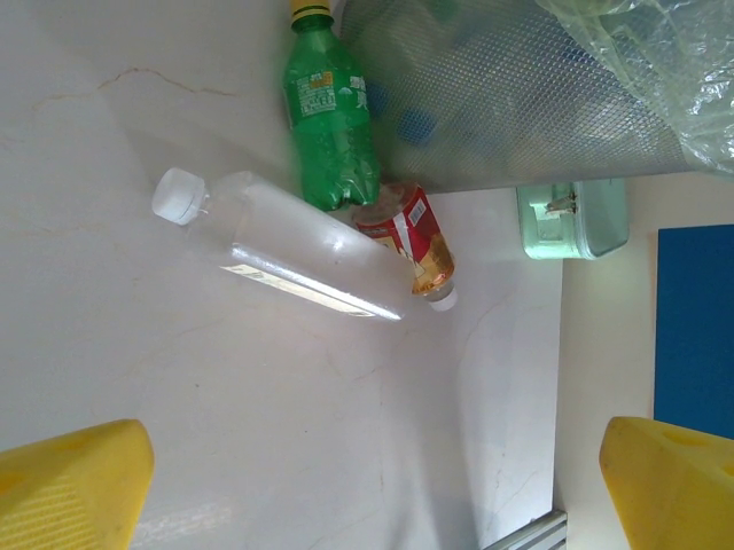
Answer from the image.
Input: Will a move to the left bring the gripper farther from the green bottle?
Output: no
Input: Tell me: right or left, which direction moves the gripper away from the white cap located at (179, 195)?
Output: right
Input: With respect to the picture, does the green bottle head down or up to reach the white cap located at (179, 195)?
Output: down
